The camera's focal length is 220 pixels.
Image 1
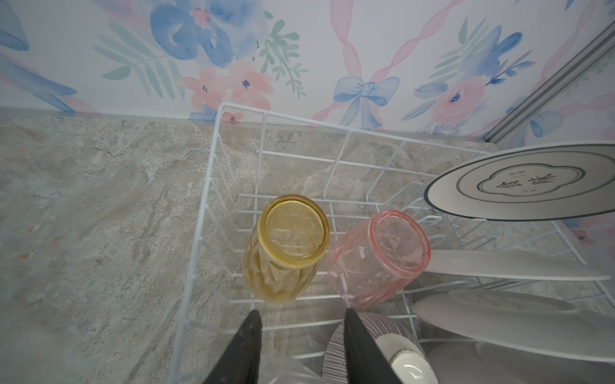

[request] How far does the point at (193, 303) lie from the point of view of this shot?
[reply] It's 22.9 centimeters away.
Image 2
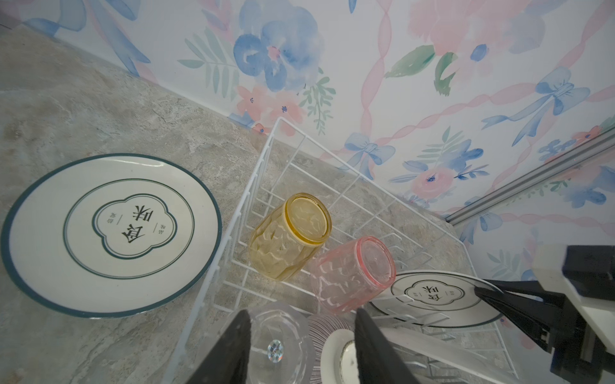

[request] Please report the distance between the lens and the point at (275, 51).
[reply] 37.4 centimeters.
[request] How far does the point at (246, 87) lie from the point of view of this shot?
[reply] It's about 41.5 centimeters away.
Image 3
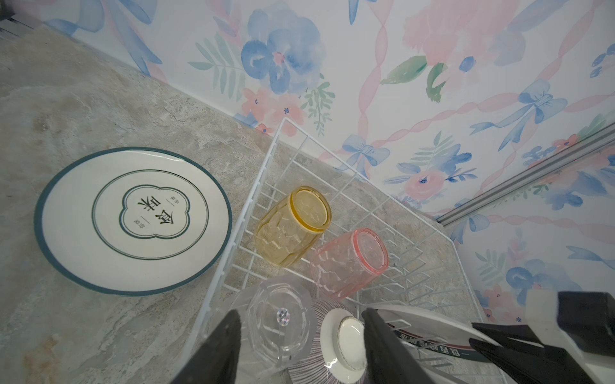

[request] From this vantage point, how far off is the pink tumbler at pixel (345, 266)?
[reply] It's 29.3 centimeters away.
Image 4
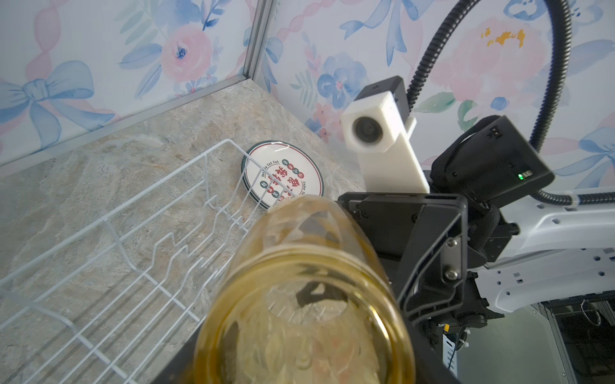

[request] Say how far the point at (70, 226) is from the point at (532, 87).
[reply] I get 86.5 centimeters.
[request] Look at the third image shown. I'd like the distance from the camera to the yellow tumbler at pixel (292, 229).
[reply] I'd estimate 25.8 centimeters.
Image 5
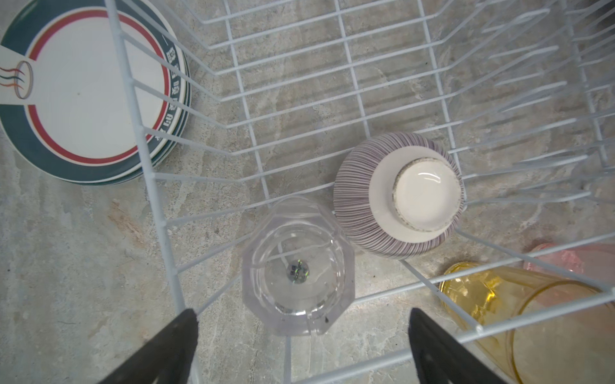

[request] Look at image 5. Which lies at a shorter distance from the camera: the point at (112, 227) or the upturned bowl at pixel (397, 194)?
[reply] The upturned bowl at pixel (397, 194), I think.
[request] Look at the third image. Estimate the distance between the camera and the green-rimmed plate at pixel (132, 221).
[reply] Maybe 24.6 centimeters.
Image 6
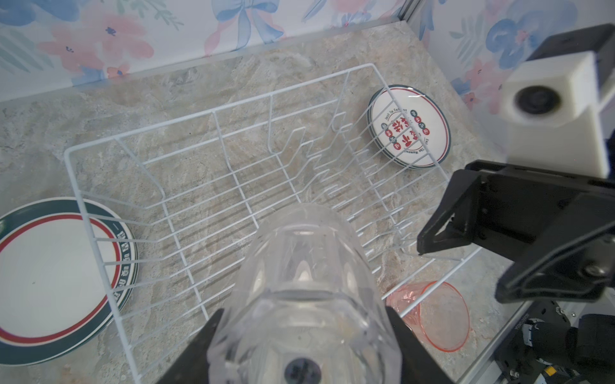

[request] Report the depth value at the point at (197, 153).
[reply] 37.7 centimeters.
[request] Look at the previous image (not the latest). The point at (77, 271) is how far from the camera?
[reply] I'd say 22.9 centimeters.
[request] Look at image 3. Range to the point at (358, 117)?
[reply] 50.7 centimeters or so.
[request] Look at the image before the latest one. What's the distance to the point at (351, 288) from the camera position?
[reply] 12.1 centimeters, roughly.
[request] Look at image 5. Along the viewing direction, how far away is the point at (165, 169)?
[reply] Somewhere near 23.3 centimeters.
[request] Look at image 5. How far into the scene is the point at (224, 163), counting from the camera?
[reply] Estimated at 23.3 centimeters.
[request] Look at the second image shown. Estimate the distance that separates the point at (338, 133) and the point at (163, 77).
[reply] approx 36.2 centimeters
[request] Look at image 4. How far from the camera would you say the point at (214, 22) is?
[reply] 50.3 centimeters.
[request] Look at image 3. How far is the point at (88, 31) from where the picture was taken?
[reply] 35.3 centimeters.
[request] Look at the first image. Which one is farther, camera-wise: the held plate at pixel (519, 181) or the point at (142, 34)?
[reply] The point at (142, 34), by depth.
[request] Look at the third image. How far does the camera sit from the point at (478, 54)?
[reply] It's about 42.5 centimeters away.
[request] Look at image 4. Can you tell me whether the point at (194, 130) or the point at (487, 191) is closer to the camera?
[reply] Closer: the point at (487, 191)
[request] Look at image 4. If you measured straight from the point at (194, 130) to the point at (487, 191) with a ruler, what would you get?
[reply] About 52.3 centimeters, straight-line.
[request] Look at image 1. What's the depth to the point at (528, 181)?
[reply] Looks like 22.2 centimeters.
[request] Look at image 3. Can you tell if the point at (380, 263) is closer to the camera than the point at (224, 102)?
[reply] Yep.
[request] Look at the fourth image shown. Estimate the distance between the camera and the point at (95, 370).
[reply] Roughly 25.2 centimeters from the viewpoint.
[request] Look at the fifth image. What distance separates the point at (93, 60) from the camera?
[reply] Its depth is about 21.6 centimeters.
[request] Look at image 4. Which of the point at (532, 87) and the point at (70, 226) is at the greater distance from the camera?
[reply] Looks like the point at (532, 87).
